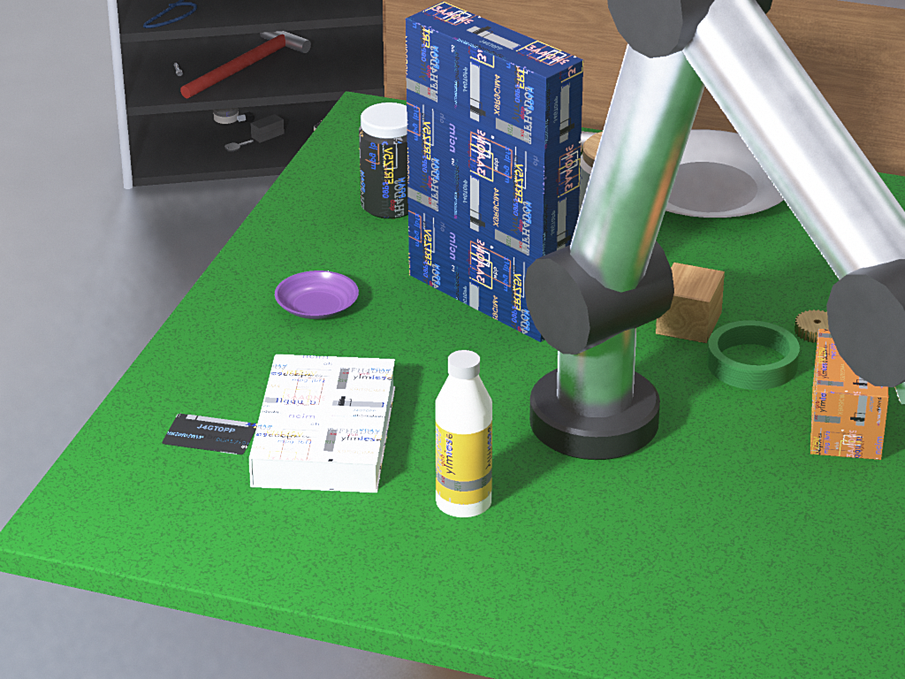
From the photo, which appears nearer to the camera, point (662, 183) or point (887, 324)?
point (887, 324)

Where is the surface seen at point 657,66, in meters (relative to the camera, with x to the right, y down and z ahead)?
(0.180, -0.239, 2.097)

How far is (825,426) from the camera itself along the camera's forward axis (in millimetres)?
2369

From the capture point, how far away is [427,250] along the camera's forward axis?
2632mm

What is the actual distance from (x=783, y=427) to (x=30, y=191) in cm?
247.5

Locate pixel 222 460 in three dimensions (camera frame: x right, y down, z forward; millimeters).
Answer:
(-229, 120, 2384)

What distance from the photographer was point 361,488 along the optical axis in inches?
92.14

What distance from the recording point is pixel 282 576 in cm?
223.1

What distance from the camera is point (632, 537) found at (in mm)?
2279

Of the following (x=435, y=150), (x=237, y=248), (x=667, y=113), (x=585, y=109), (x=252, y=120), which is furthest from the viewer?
(x=252, y=120)

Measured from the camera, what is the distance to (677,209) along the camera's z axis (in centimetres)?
277.3

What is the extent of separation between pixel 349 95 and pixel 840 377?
35.88 inches

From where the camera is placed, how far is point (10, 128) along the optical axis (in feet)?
15.755

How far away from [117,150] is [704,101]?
1902 mm

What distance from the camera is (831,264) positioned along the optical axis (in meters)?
2.002

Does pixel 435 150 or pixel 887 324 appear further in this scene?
pixel 435 150

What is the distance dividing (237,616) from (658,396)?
497 mm
